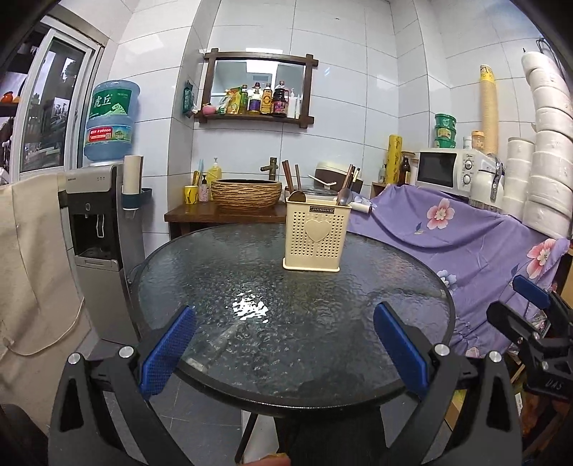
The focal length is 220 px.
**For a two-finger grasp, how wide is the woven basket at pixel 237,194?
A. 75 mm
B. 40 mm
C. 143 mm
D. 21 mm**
C. 143 mm

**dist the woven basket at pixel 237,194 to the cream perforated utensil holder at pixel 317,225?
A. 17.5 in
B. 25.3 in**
B. 25.3 in

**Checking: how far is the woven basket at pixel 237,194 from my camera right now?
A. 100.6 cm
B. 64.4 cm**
A. 100.6 cm

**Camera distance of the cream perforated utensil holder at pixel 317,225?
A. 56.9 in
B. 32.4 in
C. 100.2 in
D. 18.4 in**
D. 18.4 in

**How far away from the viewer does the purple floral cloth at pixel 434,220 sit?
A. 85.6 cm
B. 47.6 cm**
A. 85.6 cm

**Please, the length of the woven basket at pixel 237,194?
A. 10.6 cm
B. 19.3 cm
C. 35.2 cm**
C. 35.2 cm

